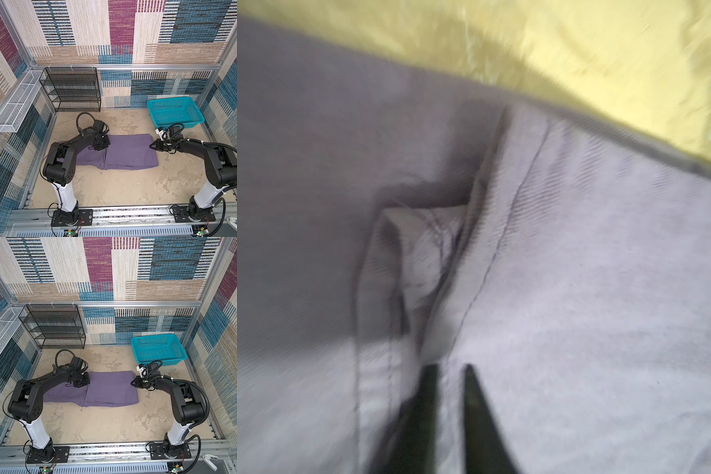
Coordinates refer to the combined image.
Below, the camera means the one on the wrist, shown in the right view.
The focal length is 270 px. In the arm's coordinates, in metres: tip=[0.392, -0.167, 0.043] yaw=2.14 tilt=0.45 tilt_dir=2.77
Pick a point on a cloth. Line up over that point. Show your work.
Cloth: pixel (618, 288)
Where the gripper would land: (444, 358)
Gap right in the picture ≈ 0.088 m
Gap up in the picture ≈ 0.016 m
Picture right, in the arm's axes = (cos(yaw), sin(yaw)) = (cos(2.14), sin(2.14)) = (-0.539, 0.842)
Picture up, in the arm's axes = (-sin(yaw), cos(yaw)) = (-0.842, -0.539)
Move = gap right × picture right + gap up × picture up = 0.088 × (-0.539, 0.842) + 0.016 × (-0.842, -0.539) = (-0.061, 0.065) m
Goal = tip + move = (0.392, -0.167) + (-0.061, 0.065) = (0.331, -0.102) m
Distance to move = √((-0.061)² + 0.065²) = 0.089 m
Lined up to begin with (within 0.02 m)? 0.089 ≥ 0.02, so no
